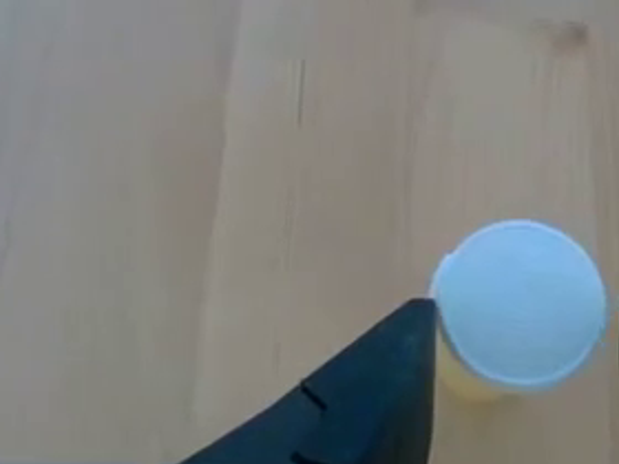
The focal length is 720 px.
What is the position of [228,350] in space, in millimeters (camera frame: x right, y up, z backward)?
(-17, -27, -174)

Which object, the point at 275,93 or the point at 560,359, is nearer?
the point at 560,359

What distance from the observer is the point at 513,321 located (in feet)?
0.347

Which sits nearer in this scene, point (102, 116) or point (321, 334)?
point (321, 334)

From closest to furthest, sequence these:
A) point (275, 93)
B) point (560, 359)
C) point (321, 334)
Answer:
point (560, 359) → point (321, 334) → point (275, 93)

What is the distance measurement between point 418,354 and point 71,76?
0.477ft

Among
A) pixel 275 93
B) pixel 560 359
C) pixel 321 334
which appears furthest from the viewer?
pixel 275 93

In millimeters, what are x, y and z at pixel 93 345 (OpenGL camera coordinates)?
(-47, -26, -177)

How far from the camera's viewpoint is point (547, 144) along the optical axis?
7.16 inches

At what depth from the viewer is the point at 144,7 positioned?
0.672 feet

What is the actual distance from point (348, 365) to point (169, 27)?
14.5cm

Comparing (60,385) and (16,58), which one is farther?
(16,58)

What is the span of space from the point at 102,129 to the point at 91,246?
0.031 meters

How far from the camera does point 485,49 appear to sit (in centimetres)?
19.2

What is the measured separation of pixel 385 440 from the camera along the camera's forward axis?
0.234 ft

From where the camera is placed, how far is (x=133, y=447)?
0.169m

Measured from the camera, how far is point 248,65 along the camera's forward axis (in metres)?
0.197

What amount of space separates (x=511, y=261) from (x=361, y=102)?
92 mm

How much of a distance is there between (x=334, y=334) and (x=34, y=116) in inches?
3.72

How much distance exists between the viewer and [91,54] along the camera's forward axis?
0.202 m

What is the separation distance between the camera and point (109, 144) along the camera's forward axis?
0.633 ft

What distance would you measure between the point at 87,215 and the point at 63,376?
0.126ft

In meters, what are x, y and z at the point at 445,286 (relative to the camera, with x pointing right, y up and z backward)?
(0.021, -0.008, -0.109)
